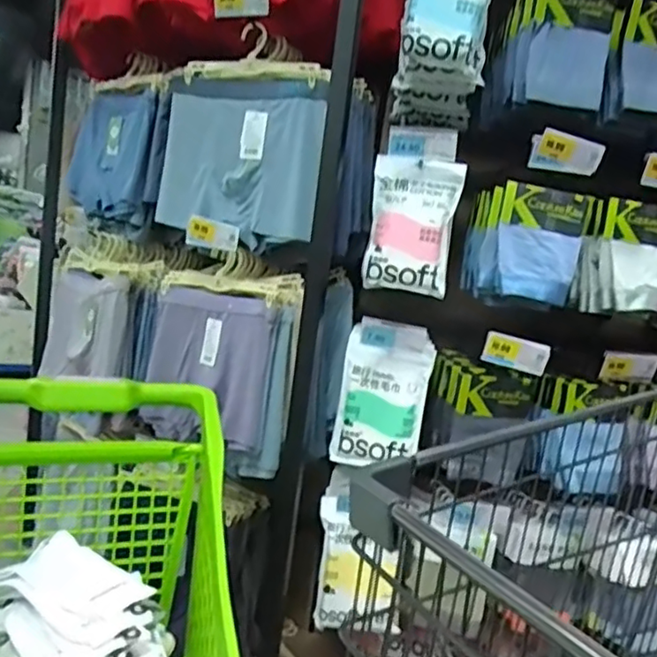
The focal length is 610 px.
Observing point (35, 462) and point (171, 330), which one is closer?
point (35, 462)

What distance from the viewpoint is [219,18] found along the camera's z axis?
1087mm

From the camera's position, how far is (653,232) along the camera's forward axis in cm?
104.4

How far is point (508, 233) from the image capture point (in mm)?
998

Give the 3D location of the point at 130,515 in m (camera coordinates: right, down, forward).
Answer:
(-0.275, 0.259, 0.850)

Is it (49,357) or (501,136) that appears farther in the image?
(49,357)

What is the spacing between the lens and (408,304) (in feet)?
4.282

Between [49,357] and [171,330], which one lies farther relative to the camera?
[49,357]

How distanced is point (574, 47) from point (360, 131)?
0.392m

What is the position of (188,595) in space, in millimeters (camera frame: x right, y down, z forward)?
(-197, 376, 863)

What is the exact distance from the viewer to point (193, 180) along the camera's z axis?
1143mm

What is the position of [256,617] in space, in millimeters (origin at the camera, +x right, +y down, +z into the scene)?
(-137, 549, 1165)

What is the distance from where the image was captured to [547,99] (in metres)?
1.015

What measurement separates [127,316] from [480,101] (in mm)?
822

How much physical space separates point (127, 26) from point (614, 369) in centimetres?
113.8

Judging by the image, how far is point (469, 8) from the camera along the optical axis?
92.1cm

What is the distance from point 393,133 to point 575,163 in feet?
0.948

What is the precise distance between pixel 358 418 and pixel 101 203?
2.575ft

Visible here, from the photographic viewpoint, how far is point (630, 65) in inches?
41.64

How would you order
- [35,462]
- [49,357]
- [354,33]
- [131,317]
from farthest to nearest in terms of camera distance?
1. [49,357]
2. [131,317]
3. [354,33]
4. [35,462]

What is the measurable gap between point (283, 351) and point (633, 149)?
712mm

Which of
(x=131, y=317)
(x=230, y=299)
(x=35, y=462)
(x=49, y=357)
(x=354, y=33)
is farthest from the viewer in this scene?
(x=49, y=357)

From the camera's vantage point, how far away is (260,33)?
111.5 centimetres
